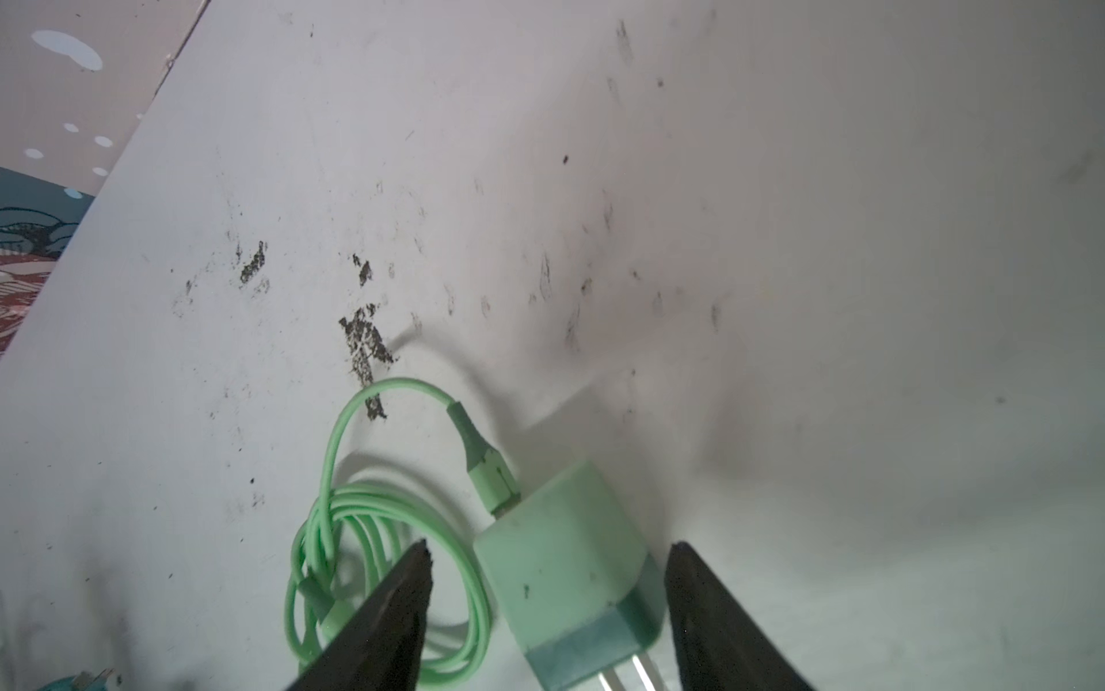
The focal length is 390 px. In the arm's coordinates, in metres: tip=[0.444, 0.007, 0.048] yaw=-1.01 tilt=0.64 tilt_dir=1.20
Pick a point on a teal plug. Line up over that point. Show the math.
Teal plug: pixel (573, 577)
Going straight down, the gripper lands at: (565, 546)
Offset right in the image ≈ 0.003 m
Offset up in the image ≈ -0.007 m
Image right, in the arm's axes = (cos(yaw), sin(yaw)) = (cos(-1.01), sin(-1.01)) = (0.532, -0.847)
Image up, in the arm's axes = (-sin(yaw), cos(yaw)) = (0.847, 0.532)
Move = offset right × image right + offset up × image up = 0.003 × (0.532, -0.847) + (-0.007) × (0.847, 0.532) = (-0.004, -0.006) m
Goal = tip + move = (0.444, 0.007) + (-0.004, -0.006) = (0.440, 0.001) m
Distance to move = √((-0.004)² + (-0.006)²) = 0.007 m
Lined up before moving (within 0.02 m)? 0.007 < 0.02, so yes
